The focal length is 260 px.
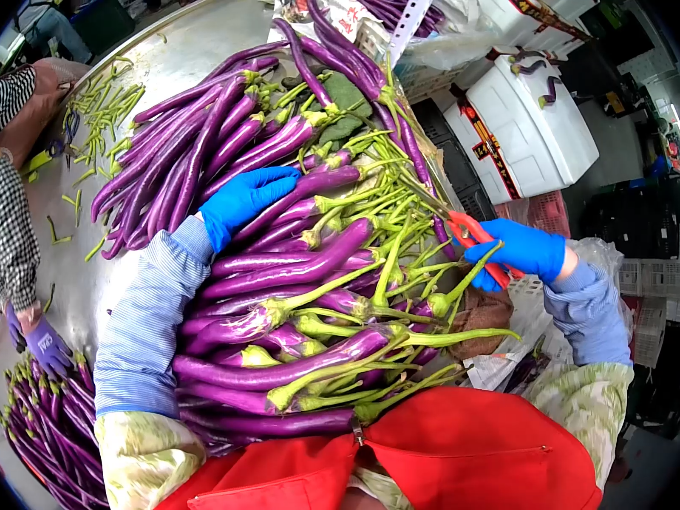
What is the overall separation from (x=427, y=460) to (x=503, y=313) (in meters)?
0.363

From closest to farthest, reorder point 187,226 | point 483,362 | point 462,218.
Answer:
point 187,226 < point 462,218 < point 483,362

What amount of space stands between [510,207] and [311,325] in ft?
3.985

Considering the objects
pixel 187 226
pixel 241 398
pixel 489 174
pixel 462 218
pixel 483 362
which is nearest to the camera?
pixel 241 398

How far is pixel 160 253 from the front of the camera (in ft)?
0.747

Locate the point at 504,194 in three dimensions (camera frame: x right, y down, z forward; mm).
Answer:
(639, -233, 846)

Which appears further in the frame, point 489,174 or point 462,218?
point 489,174

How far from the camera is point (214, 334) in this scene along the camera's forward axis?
21.5cm

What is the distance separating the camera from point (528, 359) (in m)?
0.710

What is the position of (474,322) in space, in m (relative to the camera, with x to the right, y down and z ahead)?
(0.237, 0.119, 0.404)

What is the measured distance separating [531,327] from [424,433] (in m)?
0.374

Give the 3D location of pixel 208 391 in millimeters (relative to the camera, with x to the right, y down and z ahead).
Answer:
(-142, 149, 230)

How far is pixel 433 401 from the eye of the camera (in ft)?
0.799

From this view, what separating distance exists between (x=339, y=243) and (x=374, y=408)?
0.579ft

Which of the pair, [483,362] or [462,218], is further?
[483,362]

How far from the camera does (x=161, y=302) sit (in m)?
0.218

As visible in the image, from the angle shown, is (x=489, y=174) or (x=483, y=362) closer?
(x=483, y=362)

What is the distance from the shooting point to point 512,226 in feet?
0.819

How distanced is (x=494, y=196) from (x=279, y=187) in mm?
951

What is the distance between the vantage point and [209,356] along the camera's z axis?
0.250m

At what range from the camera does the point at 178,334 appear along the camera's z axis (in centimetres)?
26.0

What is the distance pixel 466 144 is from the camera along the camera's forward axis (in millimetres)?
920

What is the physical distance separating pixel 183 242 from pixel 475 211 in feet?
2.881
